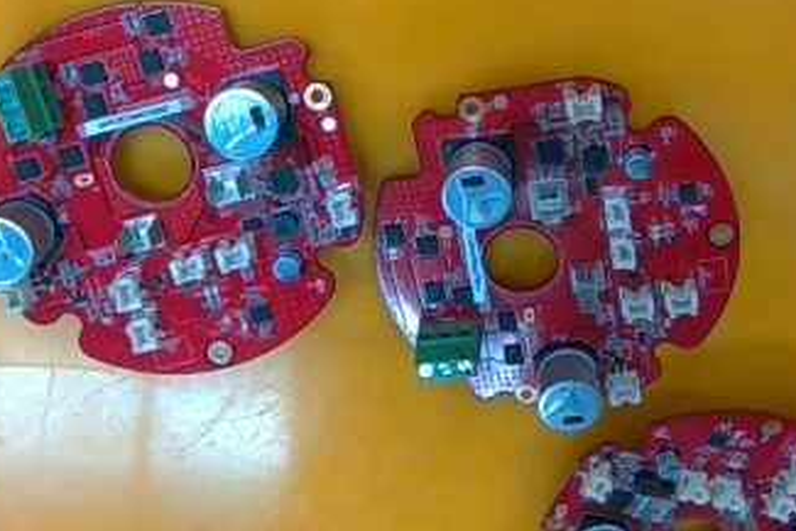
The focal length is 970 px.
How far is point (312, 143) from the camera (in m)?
0.23
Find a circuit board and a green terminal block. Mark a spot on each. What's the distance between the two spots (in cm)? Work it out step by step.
Circuit board: pixel (268, 162), depth ≈ 22.8 cm
Green terminal block: pixel (28, 99), depth ≈ 21.6 cm
Gap in the image plane ≈ 5.4 cm
Depth gap = 22.8 − 21.6 = 1.2 cm
Straight-line distance = √(gap in the image plane² + depth gap²) = √(5.4² + 1.2²) = 5.5 cm
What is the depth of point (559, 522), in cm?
28.7
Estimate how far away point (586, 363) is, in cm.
25.2
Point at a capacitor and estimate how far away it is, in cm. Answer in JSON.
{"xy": [8, 245], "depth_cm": 21.7}
